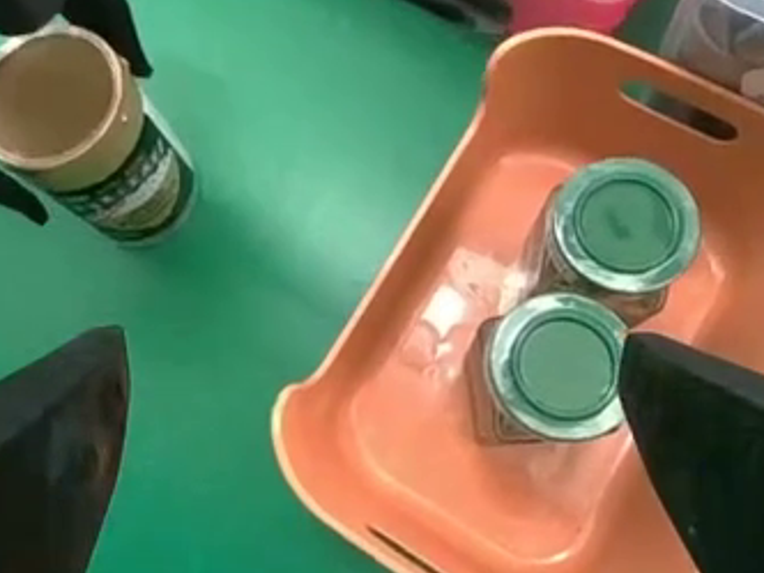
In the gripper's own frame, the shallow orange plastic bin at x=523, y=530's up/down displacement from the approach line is 6.6 inches down.
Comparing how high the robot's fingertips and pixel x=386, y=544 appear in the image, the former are higher.
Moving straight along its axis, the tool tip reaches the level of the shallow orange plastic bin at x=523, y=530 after 5.9 inches.
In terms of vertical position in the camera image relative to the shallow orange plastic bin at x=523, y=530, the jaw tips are further up.
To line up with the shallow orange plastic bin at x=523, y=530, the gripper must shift right.
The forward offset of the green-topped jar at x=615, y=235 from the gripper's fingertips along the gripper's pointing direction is 4.8 inches.
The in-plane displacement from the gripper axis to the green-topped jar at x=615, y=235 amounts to 3.3 inches to the right and 1.1 inches down.
